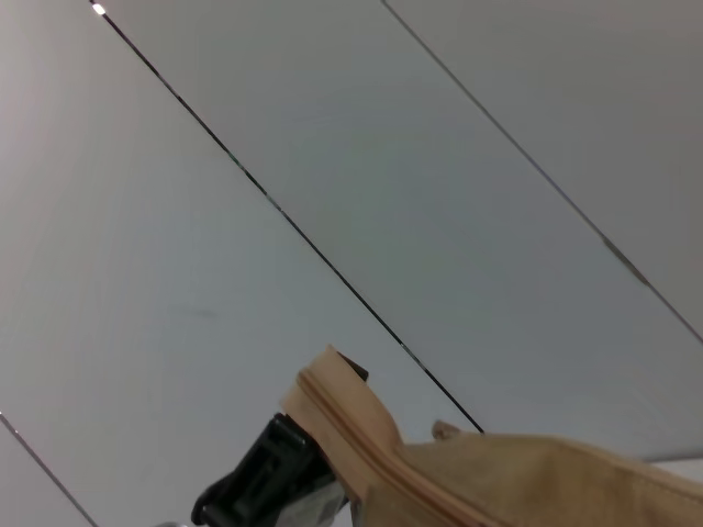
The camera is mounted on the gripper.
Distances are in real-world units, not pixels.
How far is point column 535, row 244 away from point column 561, row 363? A rough figure will do.
Looks like 12 cm.

How far is point column 492, row 324 from where the picture was taken? A rough figure will do.
Approximately 63 cm.

Let me know the depth of point column 194, row 211. A rough figure will do.
Its depth is about 66 cm.

Guess how far point column 561, row 363 is from the lens. A rough figure will do.
Maybe 62 cm.

how far point column 473, row 294 from point column 492, row 324
A rough figure will do.
Best guess: 3 cm.

Q: distance between point column 24, row 170 and point column 194, row 211? A rough figure will do.
It comes to 19 cm.

